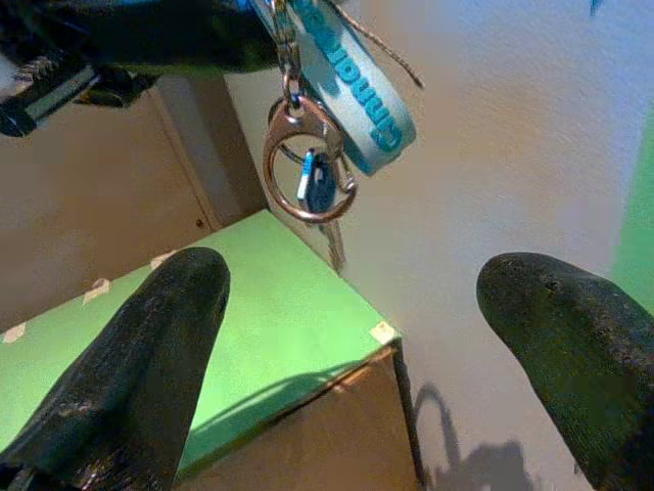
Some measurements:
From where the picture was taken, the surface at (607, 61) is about 16.3 centimetres away.
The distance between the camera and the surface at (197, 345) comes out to 8.0 centimetres.
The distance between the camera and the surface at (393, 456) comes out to 56.0 centimetres.
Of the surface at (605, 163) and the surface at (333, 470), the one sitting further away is the surface at (333, 470).
